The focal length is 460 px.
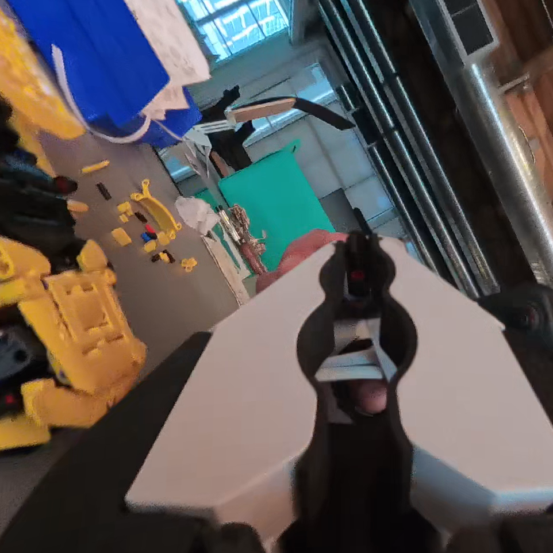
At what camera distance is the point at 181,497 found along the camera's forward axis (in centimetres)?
6.8

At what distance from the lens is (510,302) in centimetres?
26.4

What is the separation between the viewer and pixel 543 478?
6.0 centimetres

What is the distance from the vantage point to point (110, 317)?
0.22m

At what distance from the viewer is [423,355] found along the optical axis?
85 mm

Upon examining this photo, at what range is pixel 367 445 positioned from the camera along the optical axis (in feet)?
1.01

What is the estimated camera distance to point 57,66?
0.52 m

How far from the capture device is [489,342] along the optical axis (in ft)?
0.28
